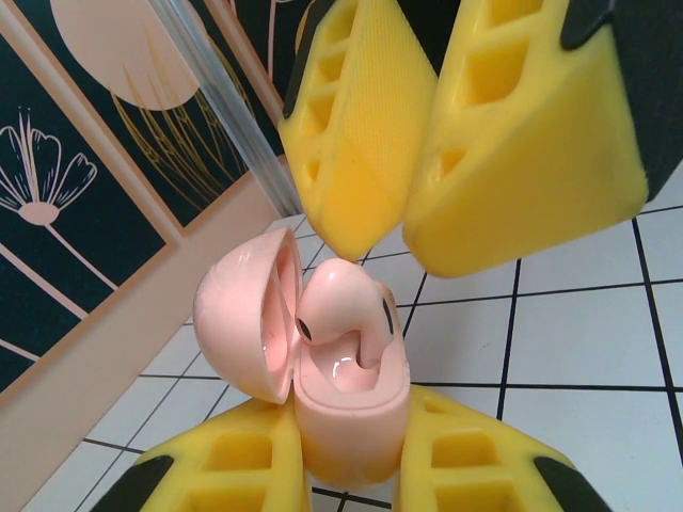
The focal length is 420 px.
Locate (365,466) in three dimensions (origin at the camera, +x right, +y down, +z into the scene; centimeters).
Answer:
(0.4, 3.4, 6.9)

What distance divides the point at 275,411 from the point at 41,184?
59.8 centimetres

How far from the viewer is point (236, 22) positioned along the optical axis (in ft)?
2.32

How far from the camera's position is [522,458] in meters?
0.06

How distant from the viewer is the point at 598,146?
0.06 metres

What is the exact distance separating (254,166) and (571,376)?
69.3 cm

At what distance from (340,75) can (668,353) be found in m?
0.30

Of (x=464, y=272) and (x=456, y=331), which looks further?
(x=456, y=331)

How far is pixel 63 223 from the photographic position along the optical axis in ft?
1.79

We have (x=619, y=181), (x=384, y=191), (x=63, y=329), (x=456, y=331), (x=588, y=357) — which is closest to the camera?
(x=619, y=181)

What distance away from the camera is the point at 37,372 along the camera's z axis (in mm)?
497

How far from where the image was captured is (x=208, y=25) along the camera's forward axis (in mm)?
725

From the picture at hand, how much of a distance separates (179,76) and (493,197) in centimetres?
79.7

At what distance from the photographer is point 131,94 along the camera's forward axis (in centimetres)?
65.2

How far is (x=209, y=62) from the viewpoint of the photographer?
2.459 feet

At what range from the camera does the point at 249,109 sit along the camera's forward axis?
0.80 meters

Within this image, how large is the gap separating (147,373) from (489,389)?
47.1cm

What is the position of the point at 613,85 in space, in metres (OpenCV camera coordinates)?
(0.036, -0.023, 0.055)

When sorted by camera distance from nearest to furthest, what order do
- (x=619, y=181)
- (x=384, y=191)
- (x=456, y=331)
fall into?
(x=619, y=181) < (x=384, y=191) < (x=456, y=331)

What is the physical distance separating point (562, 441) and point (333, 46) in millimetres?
272

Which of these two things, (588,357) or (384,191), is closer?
(384,191)

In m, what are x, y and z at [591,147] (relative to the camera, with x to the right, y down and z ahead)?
(0.036, -0.016, 0.060)
